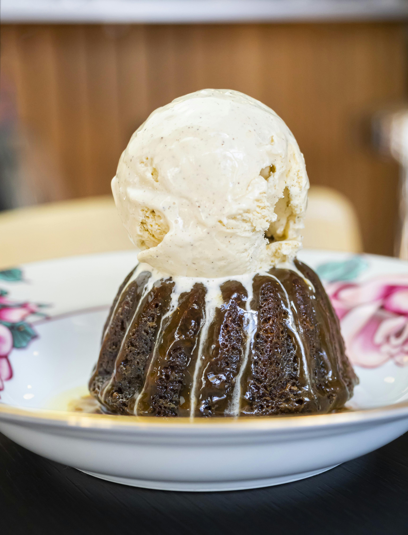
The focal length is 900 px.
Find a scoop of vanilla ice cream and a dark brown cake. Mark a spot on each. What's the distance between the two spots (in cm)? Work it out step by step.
Scoop of vanilla ice cream: pixel (213, 187), depth ≈ 26.0 cm
Dark brown cake: pixel (224, 348), depth ≈ 26.6 cm
Difference in the image plane ≈ 4.7 cm
Depth difference = 26.6 - 26.0 = 0.6 cm
Total distance = √(difference in the image plane² + depth difference²) = √(4.7² + 0.6²) = 4.7 cm
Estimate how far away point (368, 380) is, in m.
0.301
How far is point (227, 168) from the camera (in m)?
0.259
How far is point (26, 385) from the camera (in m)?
0.298
